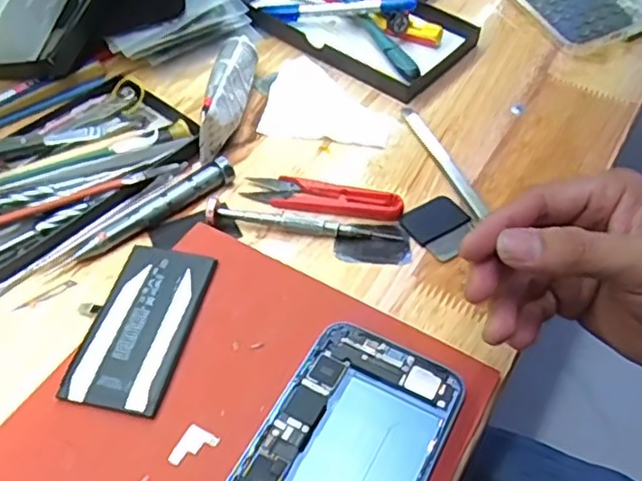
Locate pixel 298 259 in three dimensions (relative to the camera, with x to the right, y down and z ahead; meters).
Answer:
(-0.013, 0.011, 0.385)

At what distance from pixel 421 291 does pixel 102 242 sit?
0.623ft

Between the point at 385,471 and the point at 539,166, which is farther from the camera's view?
the point at 539,166

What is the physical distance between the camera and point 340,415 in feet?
1.042

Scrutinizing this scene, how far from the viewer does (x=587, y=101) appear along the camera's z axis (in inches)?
19.25

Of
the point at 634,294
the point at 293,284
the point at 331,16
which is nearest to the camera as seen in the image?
the point at 634,294

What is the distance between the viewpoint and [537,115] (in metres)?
0.476

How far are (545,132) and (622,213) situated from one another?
17.8 cm

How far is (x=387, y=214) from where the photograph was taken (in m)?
0.407

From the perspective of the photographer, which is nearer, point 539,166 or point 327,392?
point 327,392

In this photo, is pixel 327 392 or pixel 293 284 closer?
pixel 327 392

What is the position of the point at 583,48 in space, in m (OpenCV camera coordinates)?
(0.212, -0.155, 0.526)

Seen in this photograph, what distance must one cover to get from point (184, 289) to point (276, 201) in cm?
9.0

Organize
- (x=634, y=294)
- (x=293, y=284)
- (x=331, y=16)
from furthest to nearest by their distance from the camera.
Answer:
(x=331, y=16)
(x=293, y=284)
(x=634, y=294)

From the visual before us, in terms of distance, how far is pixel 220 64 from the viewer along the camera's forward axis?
0.451 metres

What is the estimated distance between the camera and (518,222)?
0.299 meters

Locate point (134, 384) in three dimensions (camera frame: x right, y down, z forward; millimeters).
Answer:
(-91, 71, 320)

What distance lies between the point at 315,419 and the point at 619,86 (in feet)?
1.177

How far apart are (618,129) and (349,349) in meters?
0.282

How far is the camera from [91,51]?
0.494 meters

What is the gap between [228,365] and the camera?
33.4cm

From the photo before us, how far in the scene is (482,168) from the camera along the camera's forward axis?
0.441 m

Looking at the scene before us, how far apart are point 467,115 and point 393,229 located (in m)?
0.127
